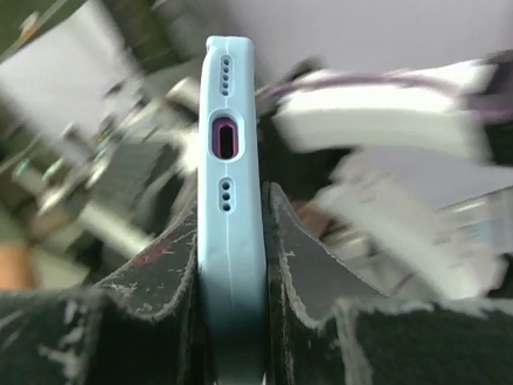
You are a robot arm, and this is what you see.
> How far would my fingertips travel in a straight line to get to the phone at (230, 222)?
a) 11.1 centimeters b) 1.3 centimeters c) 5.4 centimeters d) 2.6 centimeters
c)
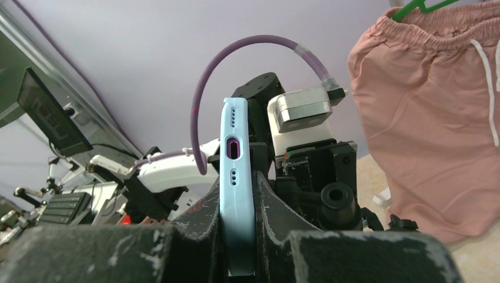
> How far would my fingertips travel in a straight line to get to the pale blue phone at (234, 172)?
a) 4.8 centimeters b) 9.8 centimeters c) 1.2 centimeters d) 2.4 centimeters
a)
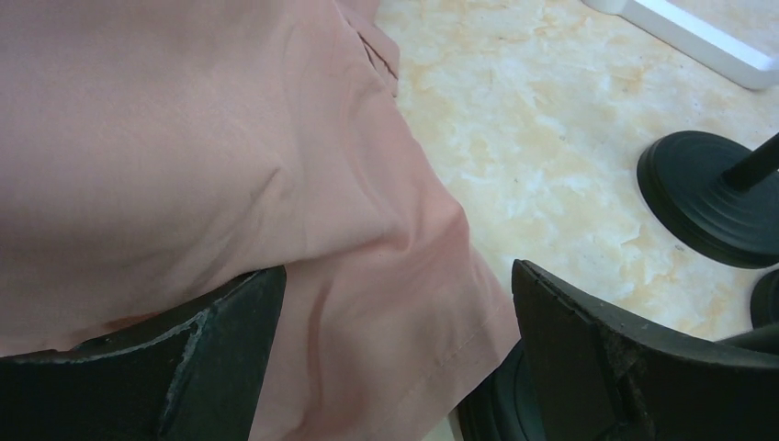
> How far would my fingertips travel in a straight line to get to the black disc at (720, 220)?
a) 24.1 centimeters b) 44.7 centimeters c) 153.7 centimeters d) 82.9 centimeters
a)
